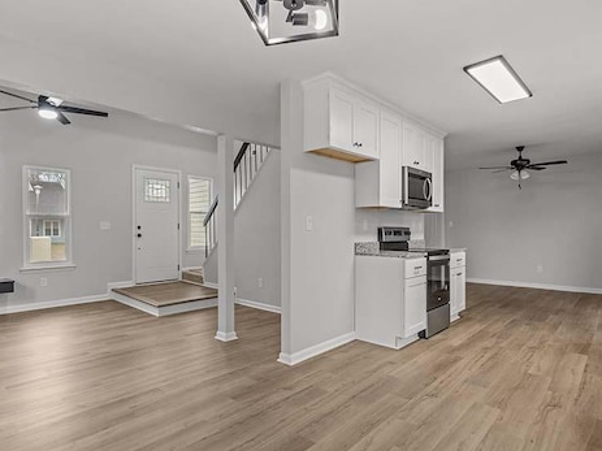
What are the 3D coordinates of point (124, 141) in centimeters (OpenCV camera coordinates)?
(-301, -142, 647)

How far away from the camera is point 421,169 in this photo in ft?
15.8

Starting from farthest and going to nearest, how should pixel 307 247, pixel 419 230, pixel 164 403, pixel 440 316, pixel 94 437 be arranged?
1. pixel 419 230
2. pixel 440 316
3. pixel 307 247
4. pixel 164 403
5. pixel 94 437

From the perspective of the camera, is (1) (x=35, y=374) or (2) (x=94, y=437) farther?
(1) (x=35, y=374)

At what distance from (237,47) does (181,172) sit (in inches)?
189

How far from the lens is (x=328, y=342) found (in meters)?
3.62

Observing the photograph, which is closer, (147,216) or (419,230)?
(419,230)

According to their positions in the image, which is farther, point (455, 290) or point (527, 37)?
point (455, 290)

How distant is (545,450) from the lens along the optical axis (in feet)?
6.48

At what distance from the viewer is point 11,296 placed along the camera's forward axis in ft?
17.0

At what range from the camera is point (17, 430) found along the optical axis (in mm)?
2113

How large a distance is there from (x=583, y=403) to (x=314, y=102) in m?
3.05

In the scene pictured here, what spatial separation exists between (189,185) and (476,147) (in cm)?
521

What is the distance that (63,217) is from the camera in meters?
5.79

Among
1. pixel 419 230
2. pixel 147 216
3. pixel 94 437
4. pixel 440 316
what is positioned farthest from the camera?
pixel 147 216

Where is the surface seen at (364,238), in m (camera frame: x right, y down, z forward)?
(0.71, 0.15, 4.25)

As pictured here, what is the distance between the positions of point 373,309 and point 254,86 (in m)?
2.47

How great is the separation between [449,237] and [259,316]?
17.9 ft

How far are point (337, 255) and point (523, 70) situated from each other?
2.26 metres

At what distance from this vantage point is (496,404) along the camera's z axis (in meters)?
2.50

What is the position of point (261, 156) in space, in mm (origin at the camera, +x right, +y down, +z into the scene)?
(-586, -1017, 5719)

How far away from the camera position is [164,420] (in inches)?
88.8

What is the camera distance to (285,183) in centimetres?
336
